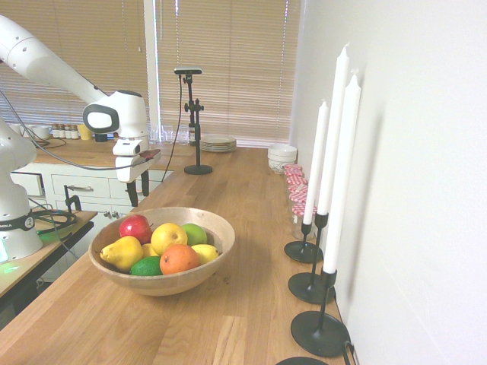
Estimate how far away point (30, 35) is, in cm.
80.5
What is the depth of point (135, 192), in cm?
91.9
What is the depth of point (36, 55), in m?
0.80
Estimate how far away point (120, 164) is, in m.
0.85
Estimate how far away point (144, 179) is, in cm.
100.7
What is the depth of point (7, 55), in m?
0.78
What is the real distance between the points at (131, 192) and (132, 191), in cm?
0.7
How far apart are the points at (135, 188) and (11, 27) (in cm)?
53.0
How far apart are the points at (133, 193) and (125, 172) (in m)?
0.09
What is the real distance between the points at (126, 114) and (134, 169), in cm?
16.1
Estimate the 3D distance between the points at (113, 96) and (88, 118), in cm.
9.4
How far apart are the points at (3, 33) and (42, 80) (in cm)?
13.2
